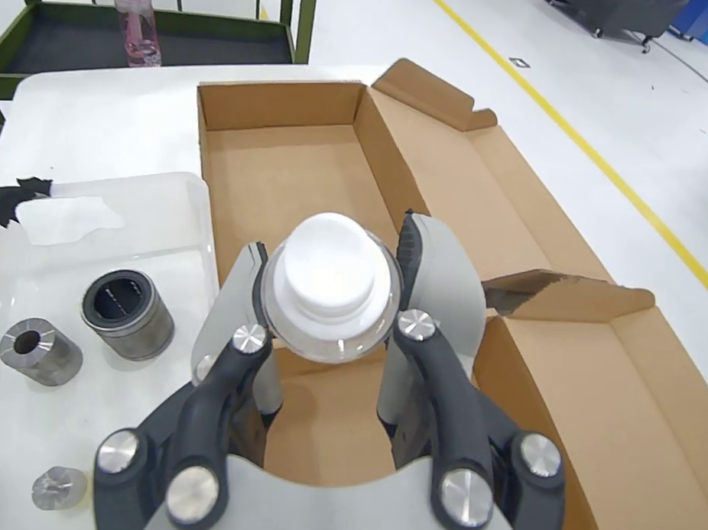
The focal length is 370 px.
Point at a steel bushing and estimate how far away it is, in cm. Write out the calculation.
Position in the image: (39, 353)
Edges: (6, 330), (76, 373)
Span in pixels = sqrt((76 - 6)^2 + (373 - 330)^2) = 82 px
Real span ≈ 6.0 cm
Distance = focal length * real span / span in pixels = 370 * 6.0 / 82 = 27.1 cm
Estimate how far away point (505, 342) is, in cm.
30.6
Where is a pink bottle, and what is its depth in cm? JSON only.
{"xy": [134, 16], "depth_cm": 74.6}
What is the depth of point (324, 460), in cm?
28.6
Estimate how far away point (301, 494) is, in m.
0.058
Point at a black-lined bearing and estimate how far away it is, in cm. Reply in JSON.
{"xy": [127, 320], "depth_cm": 25.9}
